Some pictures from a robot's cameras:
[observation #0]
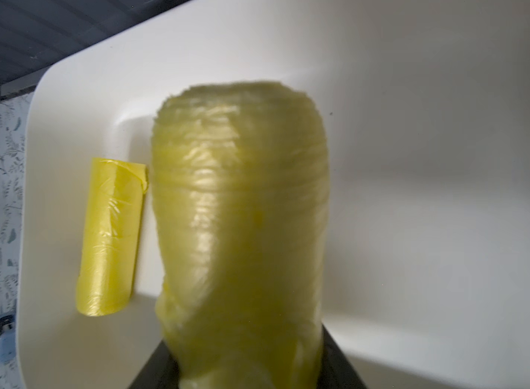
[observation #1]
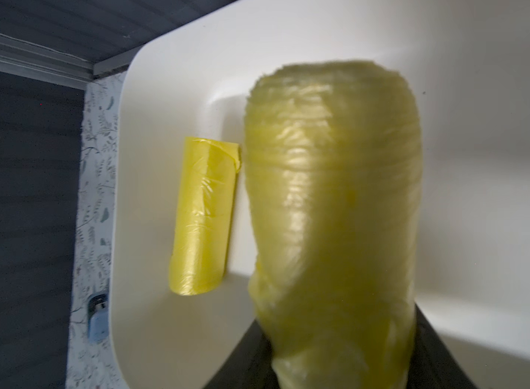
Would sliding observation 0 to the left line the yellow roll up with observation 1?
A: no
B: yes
A
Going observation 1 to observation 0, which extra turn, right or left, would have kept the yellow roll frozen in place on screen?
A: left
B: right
A
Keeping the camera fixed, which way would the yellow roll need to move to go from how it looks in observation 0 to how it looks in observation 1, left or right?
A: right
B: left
A
